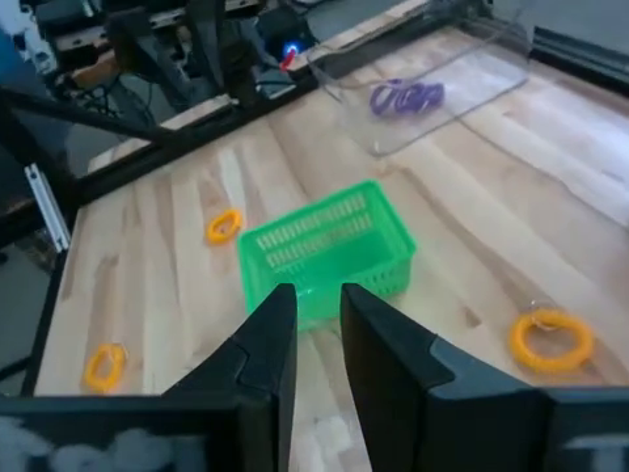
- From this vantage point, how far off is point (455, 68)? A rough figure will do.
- Somewhere near 51 centimeters.
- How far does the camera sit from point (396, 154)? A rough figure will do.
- 54 centimeters from the camera.
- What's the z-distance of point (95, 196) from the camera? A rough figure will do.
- It's about 74 centimeters away.
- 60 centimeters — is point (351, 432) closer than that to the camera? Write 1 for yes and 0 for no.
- 1
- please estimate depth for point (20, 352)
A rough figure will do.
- Point (20, 352) sits about 186 centimeters away.
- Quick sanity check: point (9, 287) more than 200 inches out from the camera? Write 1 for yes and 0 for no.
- 0
